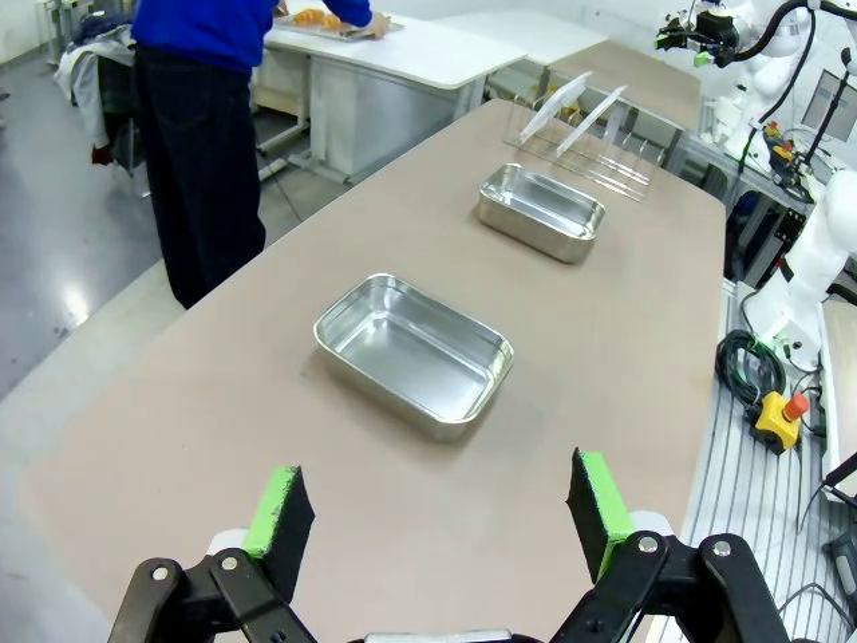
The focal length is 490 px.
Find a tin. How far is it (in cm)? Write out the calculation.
Pixel: (413, 351)
Endpoints: (338, 300), (490, 402)
Apparent size = sqrt((490 - 338)**2 + (402 - 300)**2) = 183 px
Physical size ~ 19.0 cm
Depth = focal length * physical size / apparent size = 490 * 19.0 / 183 = 50.9 cm
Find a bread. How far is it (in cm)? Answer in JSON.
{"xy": [318, 18], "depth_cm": 140.2}
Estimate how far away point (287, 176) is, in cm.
228.7
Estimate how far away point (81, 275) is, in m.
1.661
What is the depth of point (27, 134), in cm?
241.1
